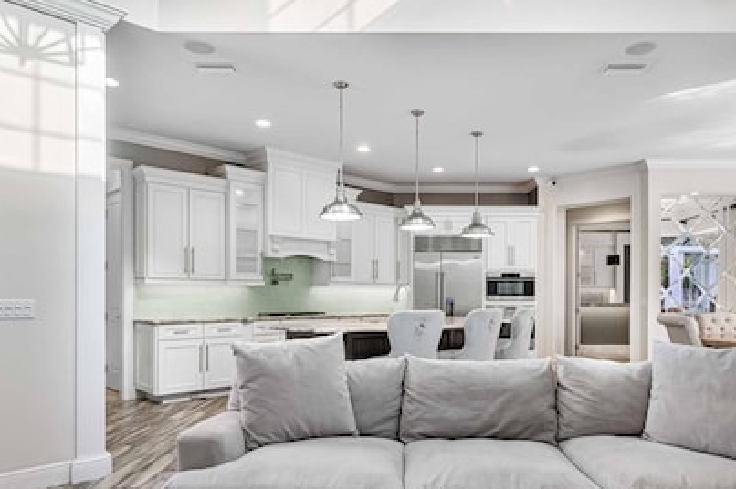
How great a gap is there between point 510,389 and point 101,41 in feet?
10.3

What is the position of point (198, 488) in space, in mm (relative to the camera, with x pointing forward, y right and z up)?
(1943, -608, -883)

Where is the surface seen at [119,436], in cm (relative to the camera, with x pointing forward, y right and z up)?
(427, -192, -151)

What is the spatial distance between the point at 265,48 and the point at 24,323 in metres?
2.25

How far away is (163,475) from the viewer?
335 cm

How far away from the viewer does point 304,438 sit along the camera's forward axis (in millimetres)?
2428

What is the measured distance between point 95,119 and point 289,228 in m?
3.18

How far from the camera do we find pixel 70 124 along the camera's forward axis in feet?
11.2

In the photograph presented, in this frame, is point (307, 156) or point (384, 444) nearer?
point (384, 444)

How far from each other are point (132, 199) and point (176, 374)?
183cm

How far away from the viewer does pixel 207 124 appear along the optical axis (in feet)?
18.5

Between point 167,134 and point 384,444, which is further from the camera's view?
point 167,134

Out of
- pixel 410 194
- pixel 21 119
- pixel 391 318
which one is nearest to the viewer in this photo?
pixel 21 119

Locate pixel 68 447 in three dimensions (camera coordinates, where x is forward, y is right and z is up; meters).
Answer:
(3.26, -1.76, -1.21)

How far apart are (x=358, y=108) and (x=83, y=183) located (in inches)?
95.6

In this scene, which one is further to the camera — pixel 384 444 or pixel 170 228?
pixel 170 228

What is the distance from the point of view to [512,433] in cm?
249

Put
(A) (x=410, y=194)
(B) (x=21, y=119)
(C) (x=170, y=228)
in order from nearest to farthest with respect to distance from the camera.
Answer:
(B) (x=21, y=119) → (C) (x=170, y=228) → (A) (x=410, y=194)

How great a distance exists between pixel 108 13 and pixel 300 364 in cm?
246

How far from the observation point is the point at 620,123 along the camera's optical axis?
5.19 m

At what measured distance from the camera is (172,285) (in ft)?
19.7

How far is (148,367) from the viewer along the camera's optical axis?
5.48 m

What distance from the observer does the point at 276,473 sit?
78.0 inches
